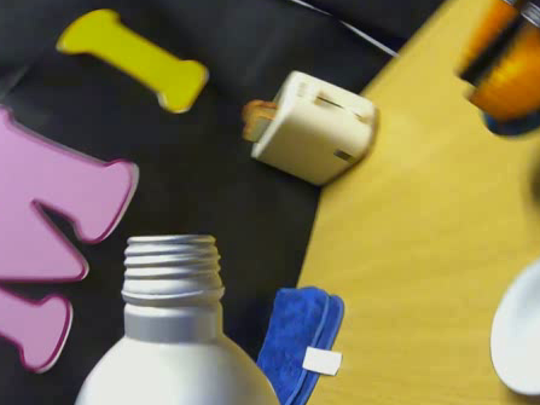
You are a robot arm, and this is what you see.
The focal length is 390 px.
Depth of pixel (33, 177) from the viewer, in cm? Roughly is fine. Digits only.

48

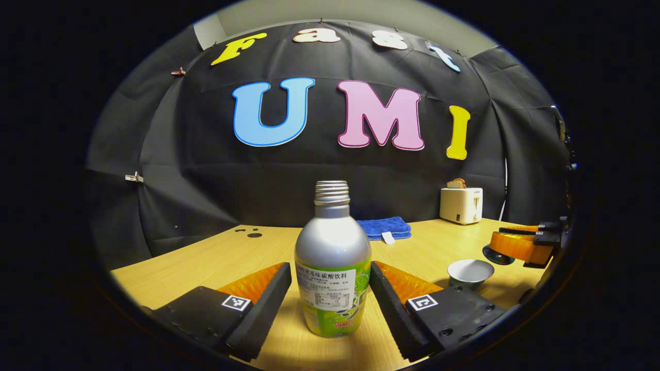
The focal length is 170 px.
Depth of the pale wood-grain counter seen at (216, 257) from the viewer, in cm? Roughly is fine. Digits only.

32

